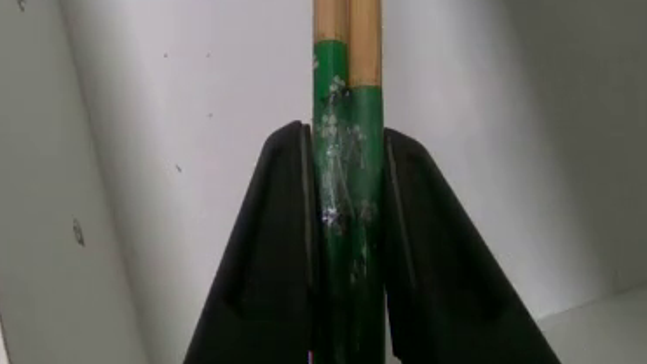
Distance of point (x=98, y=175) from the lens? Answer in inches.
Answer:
10.7 inches
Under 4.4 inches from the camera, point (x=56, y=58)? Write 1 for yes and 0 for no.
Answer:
0
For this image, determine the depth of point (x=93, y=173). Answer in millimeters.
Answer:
266 millimeters
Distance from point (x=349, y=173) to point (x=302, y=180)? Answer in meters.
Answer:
0.009 meters
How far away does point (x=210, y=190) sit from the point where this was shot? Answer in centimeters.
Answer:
27.9 centimeters
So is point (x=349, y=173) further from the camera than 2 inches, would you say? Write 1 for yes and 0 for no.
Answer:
1
